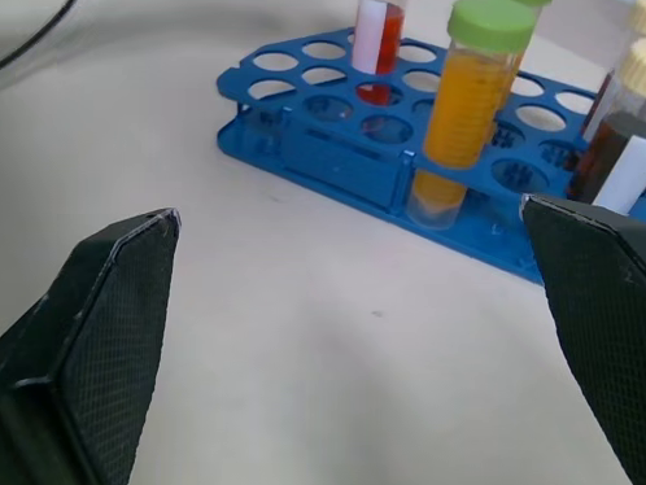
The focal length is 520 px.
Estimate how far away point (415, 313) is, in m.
0.229
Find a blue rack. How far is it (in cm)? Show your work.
Pixel: (310, 134)
Opposite edges: (222, 74), (565, 187)
Apparent size = √((565 − 222)² + (187 − 74)²) = 361 px
Real size ≈ 19.5 cm
Distance = focal length × real size / apparent size = 520 × 19.5 / 361 = 28.1 cm
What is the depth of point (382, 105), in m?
0.321
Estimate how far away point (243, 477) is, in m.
0.167
